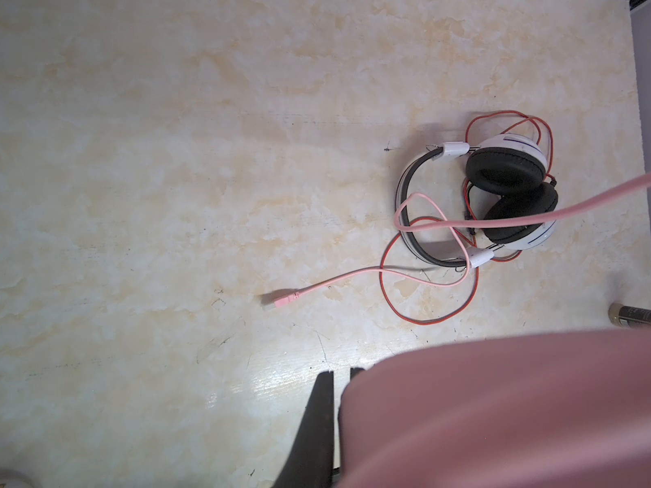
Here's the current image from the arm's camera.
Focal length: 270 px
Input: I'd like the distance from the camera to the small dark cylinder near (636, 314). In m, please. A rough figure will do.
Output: 0.46 m
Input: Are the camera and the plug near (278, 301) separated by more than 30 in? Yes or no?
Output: No
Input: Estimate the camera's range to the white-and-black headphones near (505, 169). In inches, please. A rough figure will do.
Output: 14 in
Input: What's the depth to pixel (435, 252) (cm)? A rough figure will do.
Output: 42 cm
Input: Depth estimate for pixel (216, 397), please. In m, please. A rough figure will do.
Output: 0.35 m
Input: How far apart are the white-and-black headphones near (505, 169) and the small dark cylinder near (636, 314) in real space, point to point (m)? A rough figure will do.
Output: 0.39 m
